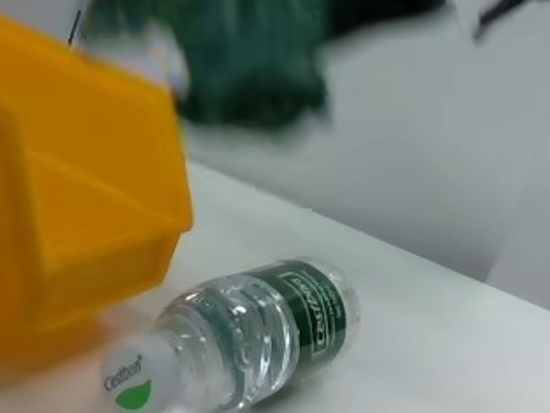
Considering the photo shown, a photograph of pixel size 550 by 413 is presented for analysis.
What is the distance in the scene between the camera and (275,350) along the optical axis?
0.500 m

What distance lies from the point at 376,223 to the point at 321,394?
1.108 ft

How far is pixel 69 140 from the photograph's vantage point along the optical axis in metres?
0.572

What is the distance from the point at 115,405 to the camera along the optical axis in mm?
446

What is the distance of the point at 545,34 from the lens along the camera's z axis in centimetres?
84.3

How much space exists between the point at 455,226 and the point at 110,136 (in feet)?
1.316

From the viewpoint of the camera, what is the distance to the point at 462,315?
2.552 feet

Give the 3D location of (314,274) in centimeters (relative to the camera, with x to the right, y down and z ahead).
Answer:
(2.0, 3.5, 55.5)

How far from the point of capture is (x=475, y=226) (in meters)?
0.883

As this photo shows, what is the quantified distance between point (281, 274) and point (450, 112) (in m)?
0.373

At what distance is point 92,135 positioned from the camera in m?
0.566

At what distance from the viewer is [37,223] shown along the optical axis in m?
0.443

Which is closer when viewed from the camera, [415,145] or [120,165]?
[120,165]

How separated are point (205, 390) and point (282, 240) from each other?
0.331m

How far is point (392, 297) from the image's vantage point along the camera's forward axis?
76.1cm

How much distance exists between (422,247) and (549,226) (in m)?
1.522

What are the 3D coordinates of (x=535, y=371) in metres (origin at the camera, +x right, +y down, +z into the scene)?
(0.166, 0.105, 0.722)

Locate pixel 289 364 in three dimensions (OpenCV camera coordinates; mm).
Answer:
(7, 74, 512)

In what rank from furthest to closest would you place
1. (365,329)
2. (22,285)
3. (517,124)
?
(517,124)
(365,329)
(22,285)

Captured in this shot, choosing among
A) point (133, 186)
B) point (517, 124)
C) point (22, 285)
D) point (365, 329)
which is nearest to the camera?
point (22, 285)

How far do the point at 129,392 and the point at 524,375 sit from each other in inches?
13.57

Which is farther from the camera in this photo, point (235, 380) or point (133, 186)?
point (133, 186)

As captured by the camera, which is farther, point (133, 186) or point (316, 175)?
point (316, 175)
